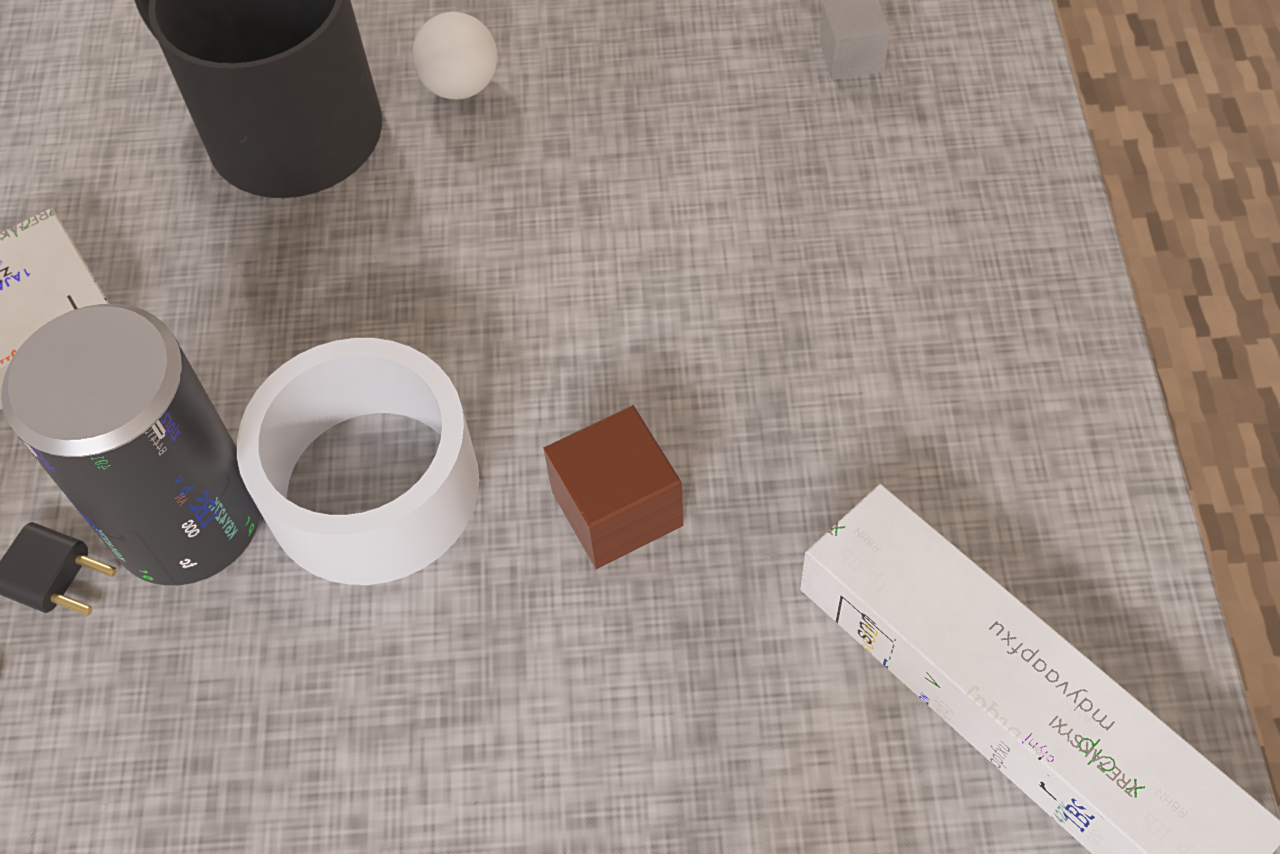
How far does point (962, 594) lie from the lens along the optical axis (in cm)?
57.3

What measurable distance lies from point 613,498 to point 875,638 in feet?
0.387

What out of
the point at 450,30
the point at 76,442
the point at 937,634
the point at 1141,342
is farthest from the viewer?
the point at 450,30

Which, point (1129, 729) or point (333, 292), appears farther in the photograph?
point (333, 292)

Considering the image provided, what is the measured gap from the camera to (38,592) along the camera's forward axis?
2.022ft

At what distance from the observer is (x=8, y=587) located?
2.031ft

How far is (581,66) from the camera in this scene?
2.531 feet

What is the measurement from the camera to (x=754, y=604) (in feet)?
2.021

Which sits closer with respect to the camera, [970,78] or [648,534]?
[648,534]

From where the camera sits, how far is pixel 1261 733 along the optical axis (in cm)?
146.6

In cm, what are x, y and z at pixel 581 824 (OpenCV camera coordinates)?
(-2.3, 15.4, 57.3)

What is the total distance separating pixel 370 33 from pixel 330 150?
10.4cm

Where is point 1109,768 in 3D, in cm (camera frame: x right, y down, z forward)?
(17.0, 12.4, 53.7)

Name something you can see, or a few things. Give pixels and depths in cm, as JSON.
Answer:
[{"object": "can", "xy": [132, 442], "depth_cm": 53.2}, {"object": "ball", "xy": [454, 55], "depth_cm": 72.9}]

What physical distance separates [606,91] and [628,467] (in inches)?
9.75

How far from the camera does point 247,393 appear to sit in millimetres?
678

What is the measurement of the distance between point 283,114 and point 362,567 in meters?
0.222

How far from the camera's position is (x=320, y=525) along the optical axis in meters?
0.589
